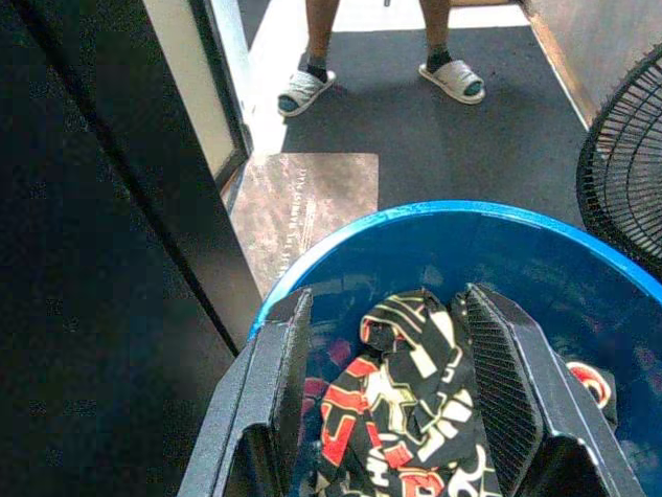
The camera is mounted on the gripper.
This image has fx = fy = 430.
the point at x=70, y=44 range from camera (millimeters) = 215
the point at x=432, y=67 range from camera (millimeters) = 1359
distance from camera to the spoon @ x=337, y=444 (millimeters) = spoon not visible
garment pixel = x=410, y=389
